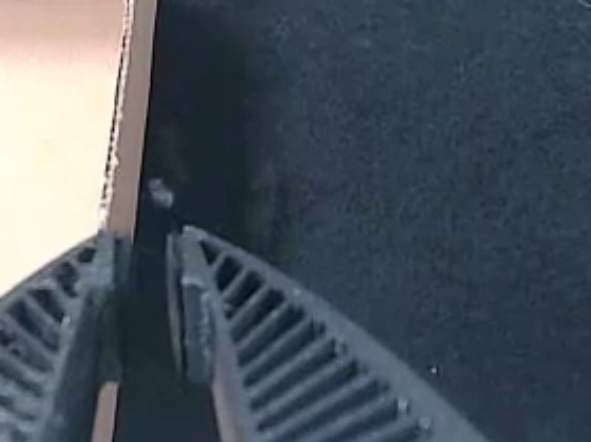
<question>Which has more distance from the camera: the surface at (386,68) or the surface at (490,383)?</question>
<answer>The surface at (386,68)</answer>
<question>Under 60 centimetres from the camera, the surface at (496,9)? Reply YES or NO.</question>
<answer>YES</answer>
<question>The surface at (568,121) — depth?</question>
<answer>Around 24.0 centimetres</answer>
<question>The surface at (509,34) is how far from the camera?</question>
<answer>Around 25.2 centimetres</answer>
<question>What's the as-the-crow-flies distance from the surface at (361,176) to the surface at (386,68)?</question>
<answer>Around 3.2 centimetres</answer>
